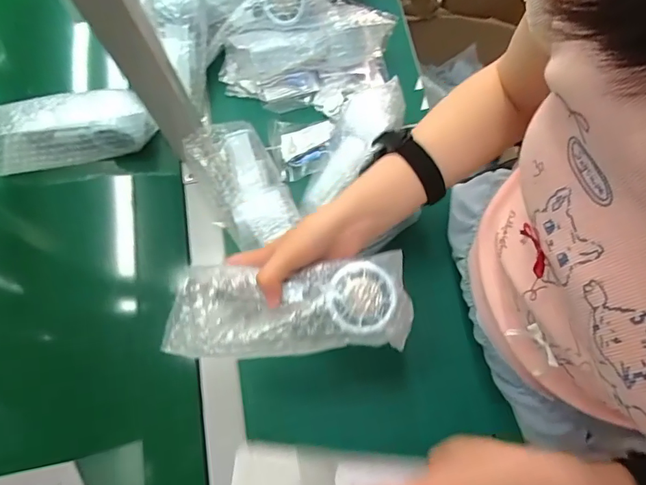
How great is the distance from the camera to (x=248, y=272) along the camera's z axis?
1.275 ft

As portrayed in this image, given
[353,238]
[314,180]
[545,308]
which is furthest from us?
[314,180]

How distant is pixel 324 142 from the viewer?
572 millimetres

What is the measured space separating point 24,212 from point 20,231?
0.103 feet

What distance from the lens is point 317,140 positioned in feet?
1.892

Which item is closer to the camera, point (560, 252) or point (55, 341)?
point (560, 252)

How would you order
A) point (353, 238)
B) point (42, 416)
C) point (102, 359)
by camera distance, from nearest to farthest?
point (353, 238) → point (42, 416) → point (102, 359)

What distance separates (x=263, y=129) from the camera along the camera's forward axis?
0.613 m

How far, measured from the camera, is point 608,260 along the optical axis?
0.723 ft

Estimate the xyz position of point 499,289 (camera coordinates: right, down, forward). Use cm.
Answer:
(15.0, 3.9, 38.3)

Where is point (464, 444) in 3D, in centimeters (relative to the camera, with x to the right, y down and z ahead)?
(10.8, 15.3, 34.7)

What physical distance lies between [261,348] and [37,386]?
55.0cm

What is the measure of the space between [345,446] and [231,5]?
0.577m

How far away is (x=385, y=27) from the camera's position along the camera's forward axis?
590mm

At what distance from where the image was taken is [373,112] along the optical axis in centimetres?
54.8

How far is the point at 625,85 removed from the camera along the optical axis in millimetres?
178

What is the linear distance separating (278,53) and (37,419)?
2.062ft

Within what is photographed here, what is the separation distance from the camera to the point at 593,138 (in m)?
0.210

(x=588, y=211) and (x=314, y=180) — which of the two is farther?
(x=314, y=180)

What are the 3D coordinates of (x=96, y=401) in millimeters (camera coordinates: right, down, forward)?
(-365, 257, 764)

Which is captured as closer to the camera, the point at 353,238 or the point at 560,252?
the point at 560,252

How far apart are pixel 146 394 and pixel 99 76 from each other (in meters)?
0.525

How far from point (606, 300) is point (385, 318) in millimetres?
174
